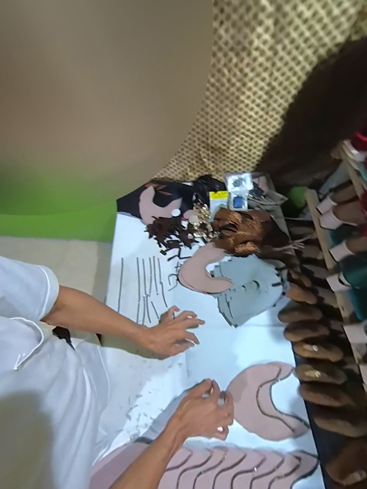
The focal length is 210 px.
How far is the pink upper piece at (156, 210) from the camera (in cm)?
84.1
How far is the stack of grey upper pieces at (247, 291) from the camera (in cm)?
67.5
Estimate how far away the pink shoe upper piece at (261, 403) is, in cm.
56.3
